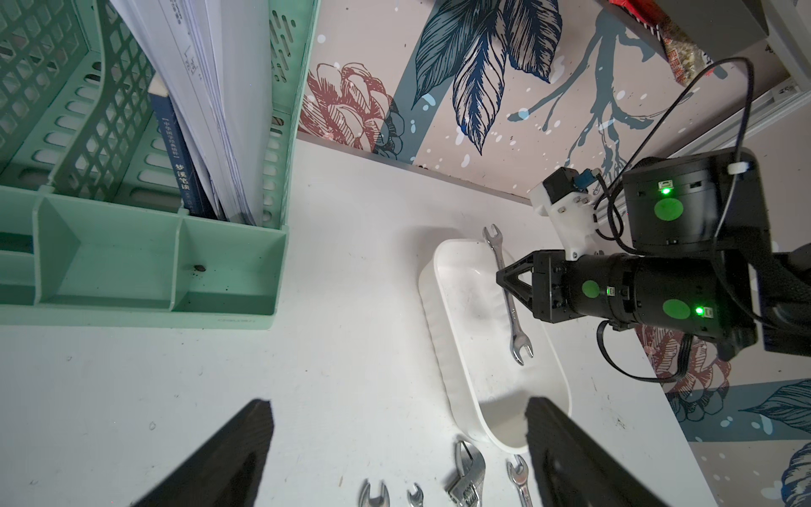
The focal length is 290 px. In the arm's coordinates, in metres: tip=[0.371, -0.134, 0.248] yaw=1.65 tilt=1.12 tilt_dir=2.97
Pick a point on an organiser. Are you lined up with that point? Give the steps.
Organiser: at (108, 257)
Spot straight below the gripper: (287, 437)
Error right in the picture ≈ -0.183 m
Error up in the picture ≈ 0.124 m
Picture right, in the arm's axes = (cos(yaw), sin(yaw)) = (cos(1.65), sin(1.65)) = (-0.079, 0.997)
Picture up, in the arm's axes = (-sin(yaw), cos(yaw)) = (-0.997, -0.079)
Move = error right × picture right + error up × picture up = -0.183 × (-0.079, 0.997) + 0.124 × (-0.997, -0.079) = (-0.109, -0.192) m
Goal = tip + move = (0.371, -0.134) + (-0.109, -0.192) = (0.262, -0.326) m
Distance to move = √((-0.109)² + (-0.192)²) = 0.221 m
Lined up (within 0.02 m)? 0.221 ≥ 0.02, so no
